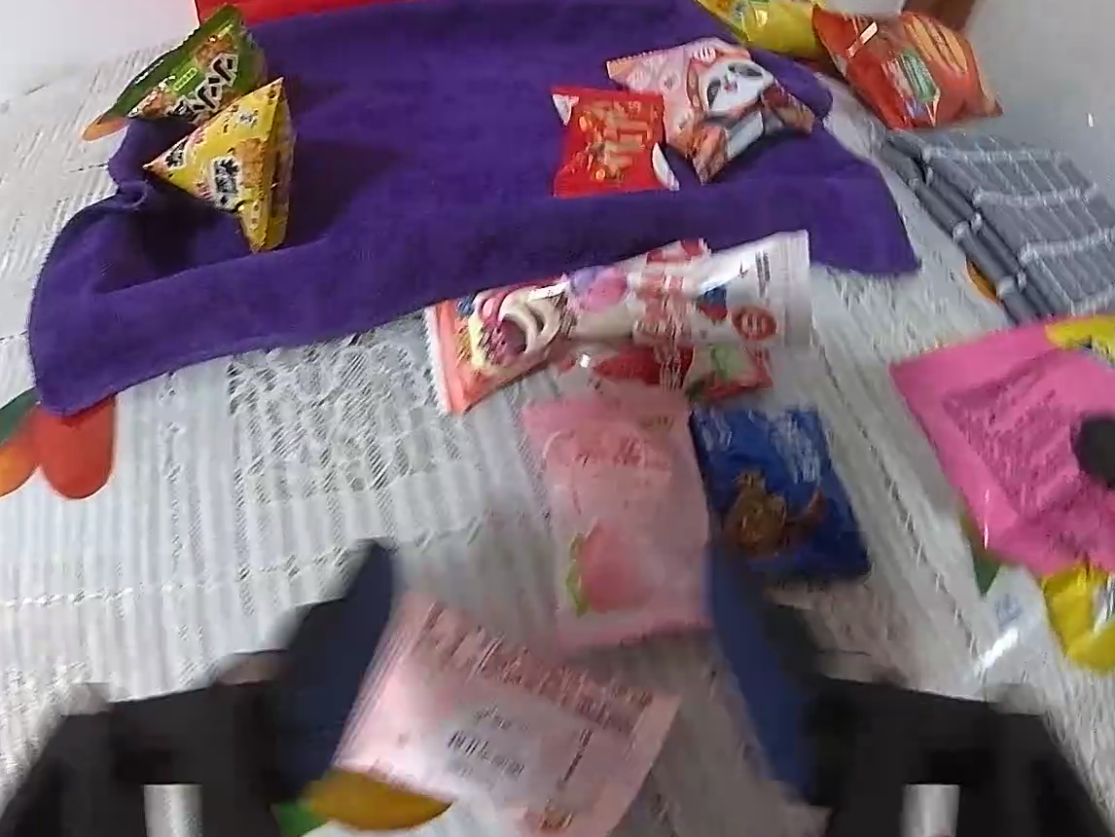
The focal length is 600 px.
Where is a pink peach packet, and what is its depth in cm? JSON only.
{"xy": [624, 511], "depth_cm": 16.3}
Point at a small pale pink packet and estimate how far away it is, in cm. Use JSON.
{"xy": [501, 715], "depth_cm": 12.6}
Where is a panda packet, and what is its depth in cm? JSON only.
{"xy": [721, 100], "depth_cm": 24.0}
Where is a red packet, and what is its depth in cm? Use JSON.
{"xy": [608, 139], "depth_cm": 24.8}
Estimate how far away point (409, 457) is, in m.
0.18
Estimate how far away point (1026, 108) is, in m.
0.43
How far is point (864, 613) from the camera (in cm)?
16.7
